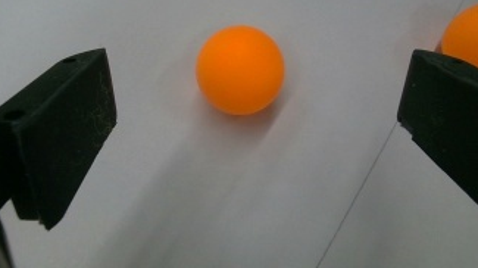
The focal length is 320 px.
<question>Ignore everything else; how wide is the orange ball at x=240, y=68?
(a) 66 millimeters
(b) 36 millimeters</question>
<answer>b</answer>
